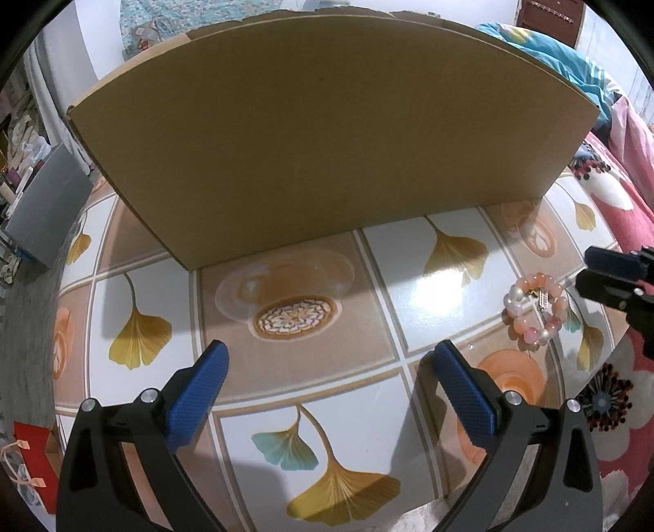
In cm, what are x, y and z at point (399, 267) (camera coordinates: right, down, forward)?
(3.9, -0.4, 13.4)

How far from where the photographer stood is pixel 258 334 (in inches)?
4.68

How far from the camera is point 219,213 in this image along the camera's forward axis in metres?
0.102

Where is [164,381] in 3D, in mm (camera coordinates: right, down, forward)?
(-87, 57, 105)

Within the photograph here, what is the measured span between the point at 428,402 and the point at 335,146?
0.392 ft

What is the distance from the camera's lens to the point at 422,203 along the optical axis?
0.136 m

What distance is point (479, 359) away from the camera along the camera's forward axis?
0.359 feet

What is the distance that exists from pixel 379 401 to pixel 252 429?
6.1 centimetres

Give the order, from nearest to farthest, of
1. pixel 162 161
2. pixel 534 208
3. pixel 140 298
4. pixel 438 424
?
pixel 162 161
pixel 438 424
pixel 140 298
pixel 534 208

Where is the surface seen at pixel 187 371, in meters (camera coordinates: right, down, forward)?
(-0.053, 0.036, 0.080)

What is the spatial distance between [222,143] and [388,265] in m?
0.101

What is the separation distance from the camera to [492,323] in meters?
0.117

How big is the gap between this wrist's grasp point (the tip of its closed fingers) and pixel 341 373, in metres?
0.024

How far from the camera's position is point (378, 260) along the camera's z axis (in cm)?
13.6

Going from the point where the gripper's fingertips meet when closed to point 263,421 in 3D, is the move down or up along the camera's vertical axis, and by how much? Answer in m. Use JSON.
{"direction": "down", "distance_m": 0.033}

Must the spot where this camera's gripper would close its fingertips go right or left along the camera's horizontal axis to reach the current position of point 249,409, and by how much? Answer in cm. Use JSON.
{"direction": "left", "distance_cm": 3.6}

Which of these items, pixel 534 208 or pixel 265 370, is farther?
pixel 534 208

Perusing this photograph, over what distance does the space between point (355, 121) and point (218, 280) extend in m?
0.107

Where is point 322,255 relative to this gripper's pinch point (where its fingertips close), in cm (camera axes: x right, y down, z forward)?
(-0.3, -4.6, 0.7)

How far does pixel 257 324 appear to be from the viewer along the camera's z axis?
12.1 centimetres

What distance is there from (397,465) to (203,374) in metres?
0.095

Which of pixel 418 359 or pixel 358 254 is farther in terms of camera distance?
pixel 358 254

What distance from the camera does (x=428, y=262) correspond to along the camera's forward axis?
0.135m

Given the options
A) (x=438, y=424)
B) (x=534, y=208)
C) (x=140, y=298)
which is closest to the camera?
(x=438, y=424)

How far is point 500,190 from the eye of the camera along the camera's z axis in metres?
0.140

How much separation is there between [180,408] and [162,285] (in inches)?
3.68
